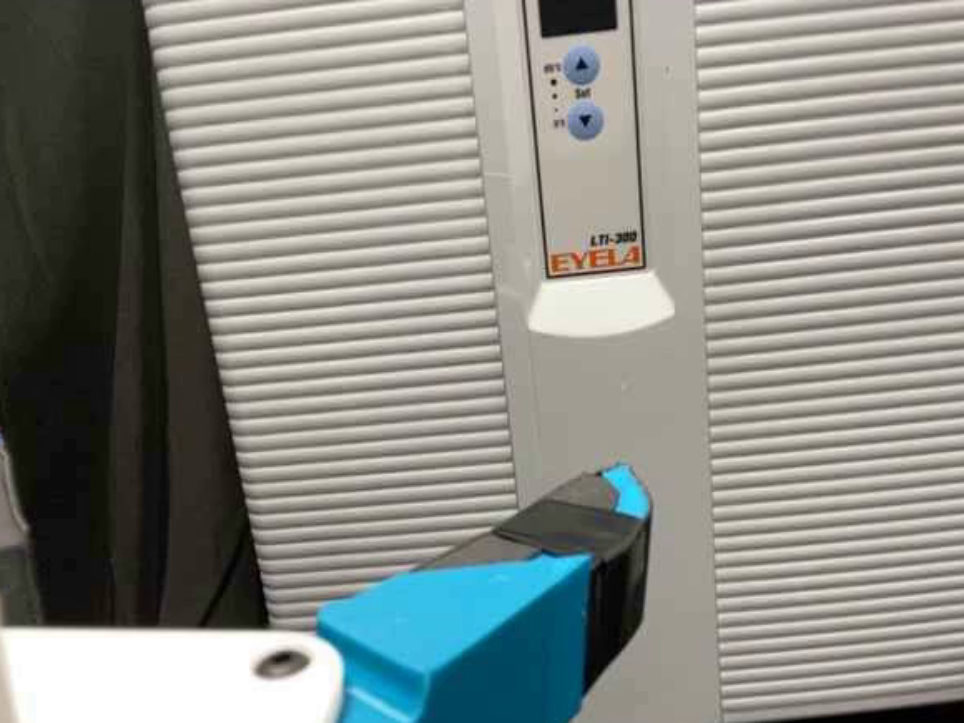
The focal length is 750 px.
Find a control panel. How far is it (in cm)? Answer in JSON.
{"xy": [589, 200], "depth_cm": 29.6}
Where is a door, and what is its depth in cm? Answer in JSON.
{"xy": [848, 384], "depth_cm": 30.8}
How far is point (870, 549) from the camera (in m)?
0.325
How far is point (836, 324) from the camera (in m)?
0.303
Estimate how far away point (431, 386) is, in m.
0.314
